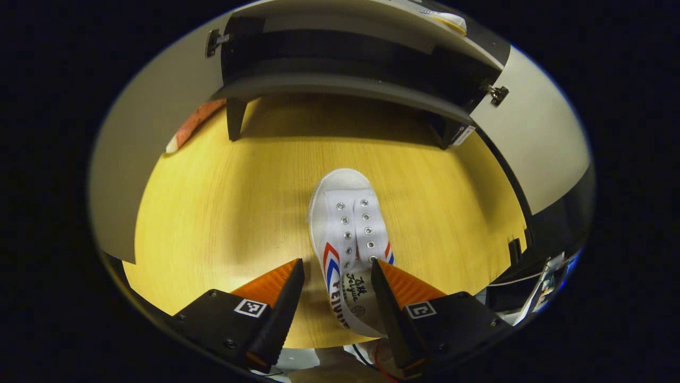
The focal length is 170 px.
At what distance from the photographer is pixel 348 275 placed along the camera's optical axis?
0.503 feet

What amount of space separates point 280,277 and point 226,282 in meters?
0.113

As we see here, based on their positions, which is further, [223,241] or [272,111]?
[272,111]

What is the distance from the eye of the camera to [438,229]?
23.4 centimetres

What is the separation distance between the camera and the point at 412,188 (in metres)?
0.267

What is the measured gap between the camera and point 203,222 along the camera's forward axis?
182 millimetres

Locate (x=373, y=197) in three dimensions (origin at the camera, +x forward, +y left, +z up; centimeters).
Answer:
(19.3, -3.8, -0.5)

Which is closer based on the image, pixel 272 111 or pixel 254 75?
pixel 254 75

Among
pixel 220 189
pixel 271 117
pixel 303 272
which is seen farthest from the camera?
pixel 271 117

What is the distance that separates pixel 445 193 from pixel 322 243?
0.251m

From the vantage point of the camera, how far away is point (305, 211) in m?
0.217

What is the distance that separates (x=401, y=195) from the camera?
0.839ft

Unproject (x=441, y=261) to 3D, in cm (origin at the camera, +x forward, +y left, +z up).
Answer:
(20.6, -15.4, -11.8)

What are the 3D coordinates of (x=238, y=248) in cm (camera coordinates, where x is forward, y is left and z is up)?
(17.7, 12.7, -7.8)

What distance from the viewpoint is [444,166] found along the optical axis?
31.6cm

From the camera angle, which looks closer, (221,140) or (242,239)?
(242,239)

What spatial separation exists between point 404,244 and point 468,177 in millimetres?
271

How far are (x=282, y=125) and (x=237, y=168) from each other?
0.439 ft

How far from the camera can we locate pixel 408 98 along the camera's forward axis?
20.6 centimetres

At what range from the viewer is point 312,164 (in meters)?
0.258

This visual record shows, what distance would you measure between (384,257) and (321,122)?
0.297 metres

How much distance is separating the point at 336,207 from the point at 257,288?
118 millimetres

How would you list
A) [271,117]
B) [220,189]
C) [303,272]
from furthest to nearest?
[271,117] > [220,189] > [303,272]
